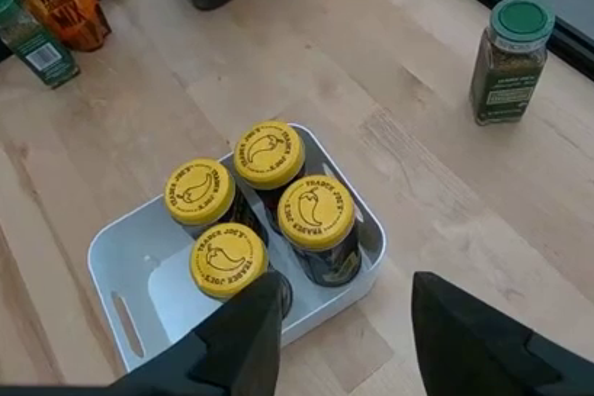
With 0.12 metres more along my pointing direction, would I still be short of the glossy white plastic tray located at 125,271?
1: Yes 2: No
1
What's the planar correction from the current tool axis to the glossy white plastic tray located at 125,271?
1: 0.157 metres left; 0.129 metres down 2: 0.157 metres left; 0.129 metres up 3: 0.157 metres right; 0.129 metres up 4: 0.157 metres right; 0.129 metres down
1
